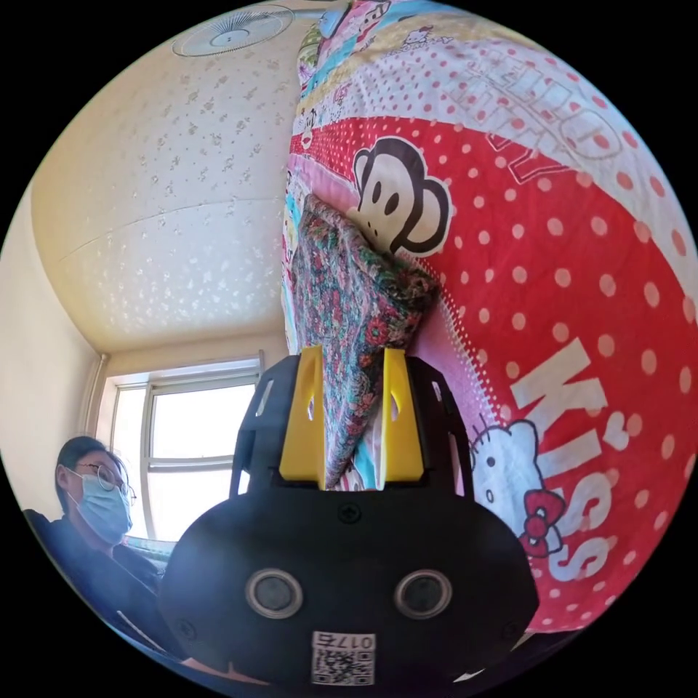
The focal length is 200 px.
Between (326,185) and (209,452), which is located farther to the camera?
(209,452)

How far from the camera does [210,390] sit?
1.67m

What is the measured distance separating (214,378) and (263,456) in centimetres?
206.1

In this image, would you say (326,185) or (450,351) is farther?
(326,185)

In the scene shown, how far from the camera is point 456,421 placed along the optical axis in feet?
0.25

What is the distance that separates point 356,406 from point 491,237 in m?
0.18

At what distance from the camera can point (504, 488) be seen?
68 millimetres

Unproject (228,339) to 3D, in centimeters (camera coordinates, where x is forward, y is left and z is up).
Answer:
(175.6, 116.7, 17.0)

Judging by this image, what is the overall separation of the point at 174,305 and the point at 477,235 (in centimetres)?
195.2

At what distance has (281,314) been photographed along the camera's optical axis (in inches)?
68.94

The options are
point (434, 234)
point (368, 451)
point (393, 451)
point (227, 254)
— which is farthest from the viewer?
point (227, 254)

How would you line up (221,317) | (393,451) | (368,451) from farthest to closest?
(221,317) → (368,451) → (393,451)

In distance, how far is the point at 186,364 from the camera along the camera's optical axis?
1.53 metres

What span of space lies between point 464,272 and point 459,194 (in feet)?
0.15

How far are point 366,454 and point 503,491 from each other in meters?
0.20

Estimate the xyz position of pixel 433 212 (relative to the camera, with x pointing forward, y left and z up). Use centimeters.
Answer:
(10.4, -5.4, 9.2)

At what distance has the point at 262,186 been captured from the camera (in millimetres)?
855

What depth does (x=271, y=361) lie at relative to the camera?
1741 mm

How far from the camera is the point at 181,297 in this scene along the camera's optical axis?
4.090 ft

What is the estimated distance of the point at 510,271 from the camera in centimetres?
6.6

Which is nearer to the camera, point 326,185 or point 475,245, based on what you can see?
point 475,245

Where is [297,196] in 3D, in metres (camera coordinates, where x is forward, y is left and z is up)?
(0.665, 0.216, 0.654)

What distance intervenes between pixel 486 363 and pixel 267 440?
0.10 meters
